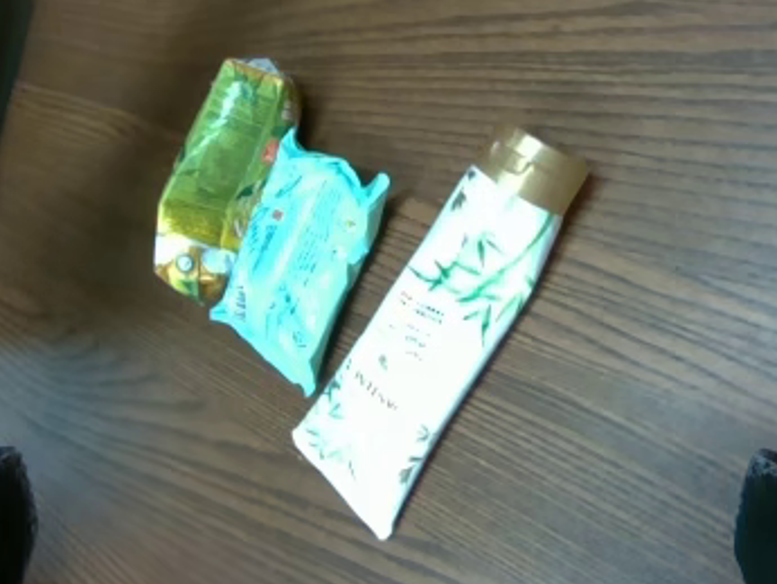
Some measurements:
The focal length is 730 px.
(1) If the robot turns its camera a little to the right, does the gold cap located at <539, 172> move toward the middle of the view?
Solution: yes
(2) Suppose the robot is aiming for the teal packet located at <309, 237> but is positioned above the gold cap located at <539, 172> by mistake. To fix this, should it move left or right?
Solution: left
